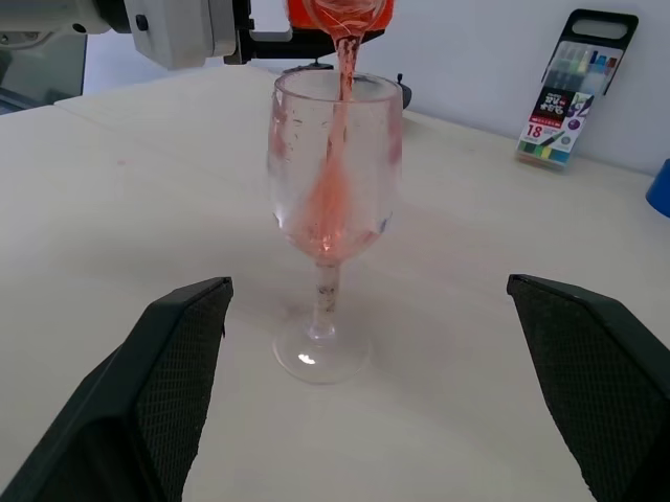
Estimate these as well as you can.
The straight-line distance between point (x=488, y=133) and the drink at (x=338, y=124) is 55.4 cm.
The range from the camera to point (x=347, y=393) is 24.5 cm.
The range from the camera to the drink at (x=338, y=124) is 17.8 cm.
